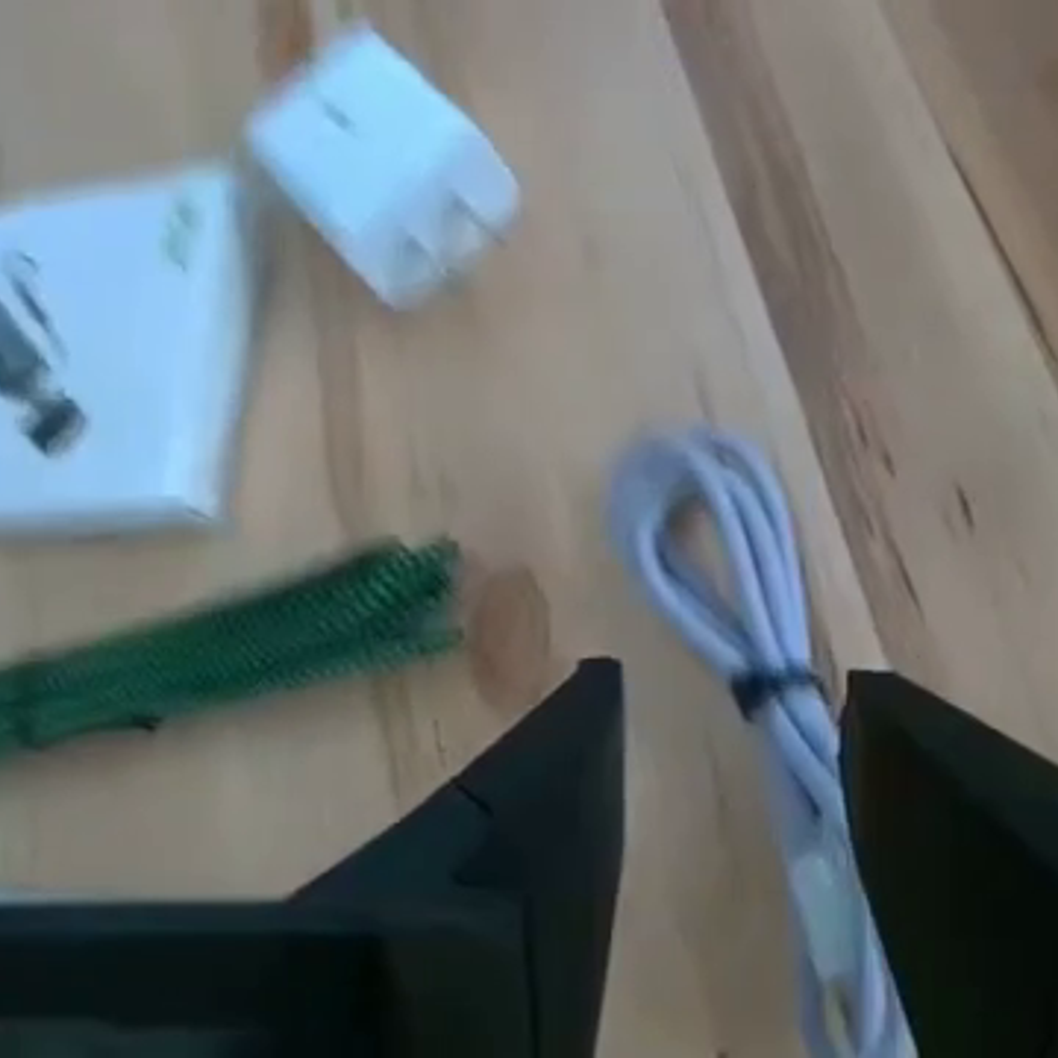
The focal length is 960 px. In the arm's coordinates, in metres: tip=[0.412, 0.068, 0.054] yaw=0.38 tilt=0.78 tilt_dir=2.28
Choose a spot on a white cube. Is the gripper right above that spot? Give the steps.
White cube: pixel (386, 163)
Going straight down, the gripper lands at: (817, 755)
Error right in the image ≈ -0.076 m
Error up in the image ≈ 0.117 m
Image right, in the arm's axes = (cos(yaw), sin(yaw)) = (cos(0.38), sin(0.38)) = (0.929, 0.371)
Image up, in the arm's axes = (-sin(yaw), cos(yaw)) = (-0.371, 0.929)
Move = error right * image right + error up * image up = -0.076 * (0.929, 0.371) + 0.117 * (-0.371, 0.929) = (-0.114, 0.080) m
Target = tip + move = (0.412, 0.068) + (-0.114, 0.080) = (0.298, 0.148) m
Distance to move = sqrt((-0.114)^2 + 0.080^2) = 0.139 m
Lined up (within 0.02 m)? 0.139 >= 0.02, so no
